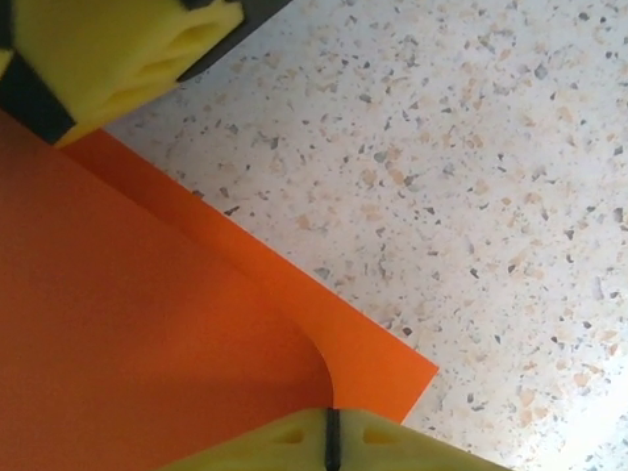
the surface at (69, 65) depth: 90 millimetres
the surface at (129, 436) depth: 128 millimetres
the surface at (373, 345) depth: 127 millimetres
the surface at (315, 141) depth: 134 millimetres
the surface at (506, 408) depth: 122 millimetres
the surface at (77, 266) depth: 133 millimetres
